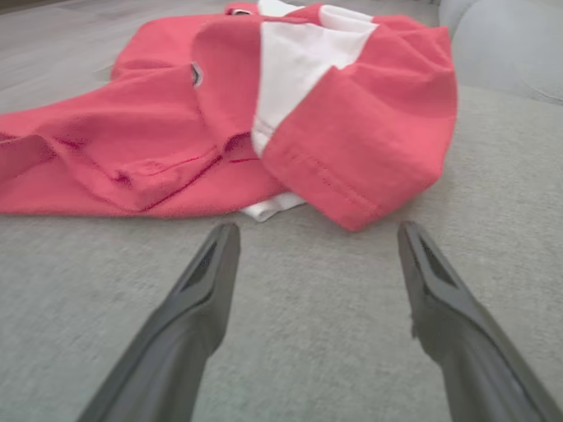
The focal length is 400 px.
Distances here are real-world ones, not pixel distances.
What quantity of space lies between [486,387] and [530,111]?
383mm

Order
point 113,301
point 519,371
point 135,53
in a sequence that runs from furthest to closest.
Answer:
point 135,53
point 113,301
point 519,371

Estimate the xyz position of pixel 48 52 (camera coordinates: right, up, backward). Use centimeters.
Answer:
(-78.7, 53.9, -139.8)

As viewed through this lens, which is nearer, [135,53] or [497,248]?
[497,248]

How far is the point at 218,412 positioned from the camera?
144 mm

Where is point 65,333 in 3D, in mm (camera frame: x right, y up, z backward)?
(-84, -48, -164)

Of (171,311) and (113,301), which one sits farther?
(113,301)

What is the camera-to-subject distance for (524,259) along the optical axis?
0.196 meters

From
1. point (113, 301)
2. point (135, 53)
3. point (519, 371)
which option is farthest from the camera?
point (135, 53)

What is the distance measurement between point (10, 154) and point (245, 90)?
11.9cm

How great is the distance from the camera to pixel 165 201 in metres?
0.203

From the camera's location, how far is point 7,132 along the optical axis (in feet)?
0.689

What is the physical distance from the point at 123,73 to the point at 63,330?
0.732ft

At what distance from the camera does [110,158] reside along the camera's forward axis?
216mm

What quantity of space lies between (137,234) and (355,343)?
0.115 meters

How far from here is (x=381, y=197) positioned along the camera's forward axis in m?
0.191

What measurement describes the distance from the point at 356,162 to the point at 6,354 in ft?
0.535

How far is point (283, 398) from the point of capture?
0.484 feet

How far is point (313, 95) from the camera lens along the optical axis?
19.3 centimetres

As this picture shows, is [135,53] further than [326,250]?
Yes

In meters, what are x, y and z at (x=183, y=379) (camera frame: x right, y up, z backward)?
(-0.017, -0.030, -0.072)

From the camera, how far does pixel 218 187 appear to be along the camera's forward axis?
0.677 feet

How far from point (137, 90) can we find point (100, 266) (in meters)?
0.104
